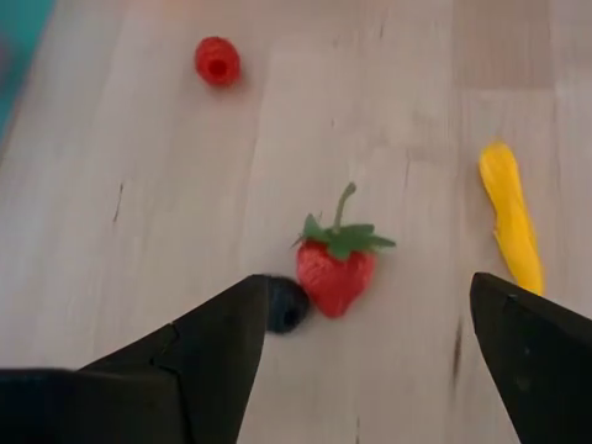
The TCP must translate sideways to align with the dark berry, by 2.6 centimeters to the left.
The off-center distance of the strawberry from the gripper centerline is 0.6 centimeters to the left.
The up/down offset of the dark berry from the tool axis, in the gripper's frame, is 2.8 centimeters down.
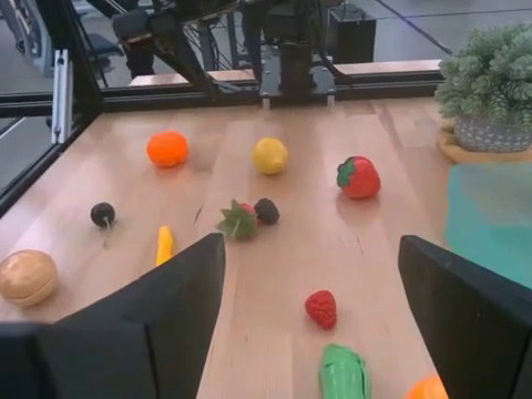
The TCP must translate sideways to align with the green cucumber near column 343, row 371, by 2.8 centimeters to the right.
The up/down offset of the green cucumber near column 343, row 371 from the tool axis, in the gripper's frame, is 12.2 centimeters down.
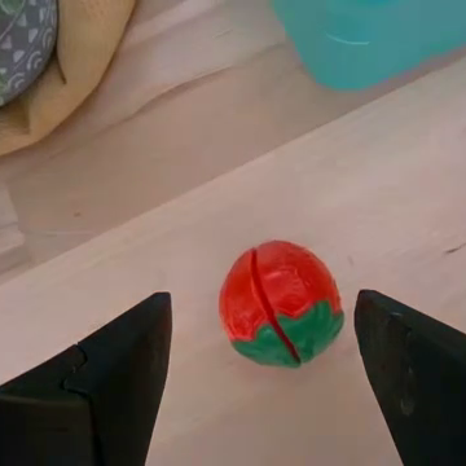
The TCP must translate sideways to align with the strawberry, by 1.2 centimeters to the right.
